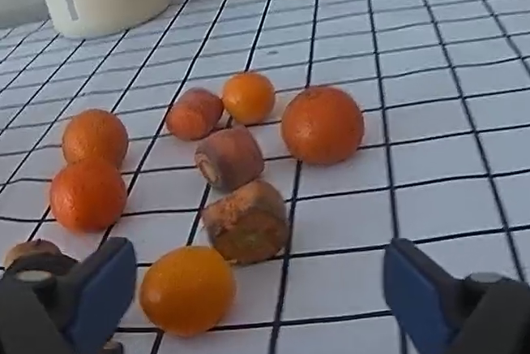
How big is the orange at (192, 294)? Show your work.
Physical span ≈ 3.3 cm
Opposite edges: (158, 259), (219, 321)
Span in the image = √((219 − 158)² + (321 − 259)²) = 87 px
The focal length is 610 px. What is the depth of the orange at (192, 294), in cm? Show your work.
Distance = focal length × physical span / span in the image = 610 × 3.3 / 87 = 23.1 cm
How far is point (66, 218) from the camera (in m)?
0.291
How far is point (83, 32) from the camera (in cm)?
59.0
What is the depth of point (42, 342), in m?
0.073
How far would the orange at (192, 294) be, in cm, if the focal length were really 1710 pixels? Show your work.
Distance = focal length × physical span / span in the image = 1710 × 3.3 / 87 = 64.9 cm
